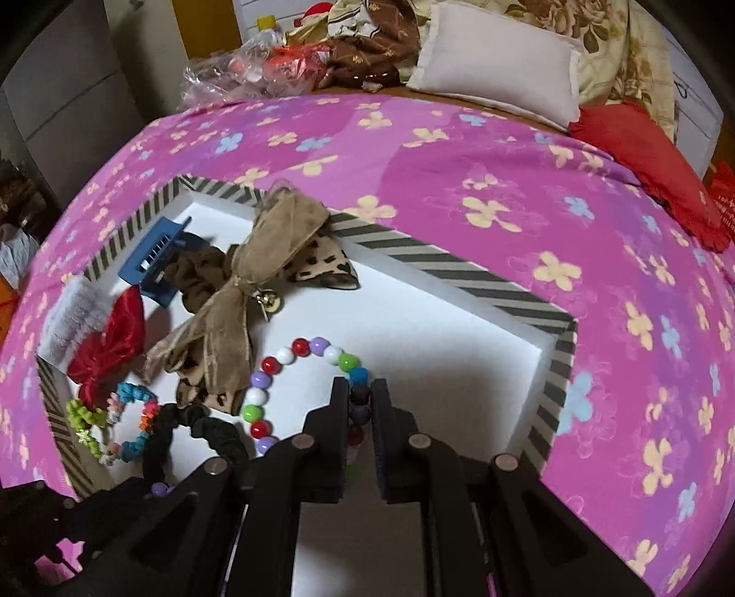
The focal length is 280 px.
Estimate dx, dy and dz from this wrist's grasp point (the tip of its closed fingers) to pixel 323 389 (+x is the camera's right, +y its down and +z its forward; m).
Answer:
(-0.016, 0.001, 0.007)

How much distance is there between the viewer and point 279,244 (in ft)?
0.45

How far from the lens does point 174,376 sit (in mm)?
146

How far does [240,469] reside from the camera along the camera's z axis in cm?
6.7

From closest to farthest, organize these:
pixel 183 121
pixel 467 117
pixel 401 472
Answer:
pixel 401 472 < pixel 467 117 < pixel 183 121

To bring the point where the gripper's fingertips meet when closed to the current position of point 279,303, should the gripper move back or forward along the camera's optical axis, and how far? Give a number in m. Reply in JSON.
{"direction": "forward", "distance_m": 0.029}

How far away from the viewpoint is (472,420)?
12.0 cm

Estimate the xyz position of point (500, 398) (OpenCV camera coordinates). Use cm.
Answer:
(7.3, 4.2, 12.3)

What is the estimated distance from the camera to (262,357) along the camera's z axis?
0.483ft

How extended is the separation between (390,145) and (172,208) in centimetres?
22.9

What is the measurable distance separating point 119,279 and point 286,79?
0.60 m

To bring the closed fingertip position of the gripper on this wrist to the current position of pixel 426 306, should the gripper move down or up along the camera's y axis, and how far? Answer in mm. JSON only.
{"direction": "up", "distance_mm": 41}

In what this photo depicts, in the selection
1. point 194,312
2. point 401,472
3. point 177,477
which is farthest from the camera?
point 194,312

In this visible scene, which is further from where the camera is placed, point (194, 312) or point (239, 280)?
point (194, 312)

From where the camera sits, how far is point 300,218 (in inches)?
5.47

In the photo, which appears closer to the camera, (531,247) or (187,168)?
(531,247)

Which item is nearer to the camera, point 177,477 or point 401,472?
point 401,472

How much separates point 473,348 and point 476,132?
0.915 feet

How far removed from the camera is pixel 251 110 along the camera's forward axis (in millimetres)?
408

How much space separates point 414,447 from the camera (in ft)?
0.24

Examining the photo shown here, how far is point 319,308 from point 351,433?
0.236ft

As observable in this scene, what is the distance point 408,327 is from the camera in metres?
0.15

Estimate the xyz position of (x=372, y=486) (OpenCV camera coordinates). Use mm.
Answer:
(8, 78, 110)

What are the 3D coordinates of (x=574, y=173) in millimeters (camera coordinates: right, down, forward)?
(255, -163, 220)

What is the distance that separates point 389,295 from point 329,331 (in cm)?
3.9

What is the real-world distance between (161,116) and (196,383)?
1.75 metres

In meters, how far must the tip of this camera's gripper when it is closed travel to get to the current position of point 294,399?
0.03
